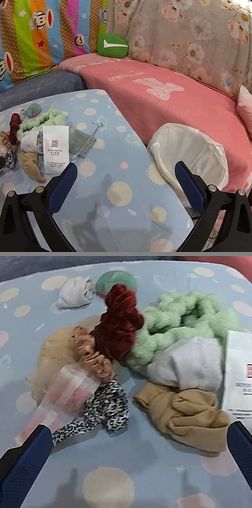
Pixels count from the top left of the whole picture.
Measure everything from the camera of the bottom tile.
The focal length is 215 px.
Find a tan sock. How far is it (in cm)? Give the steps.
Location: (184, 416)
Endpoints: (175, 440), (188, 389)
Span in the image = √((188 - 175)² + (440 - 389)²) = 53 px
True span ≈ 5.0 cm
Distance = focal length × true span / span in the image = 215 × 5.0 / 53 = 20.3 cm
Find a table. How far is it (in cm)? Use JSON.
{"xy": [137, 487], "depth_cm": 17.8}
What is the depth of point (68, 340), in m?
0.222
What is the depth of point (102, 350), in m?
0.221
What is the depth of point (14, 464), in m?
0.070
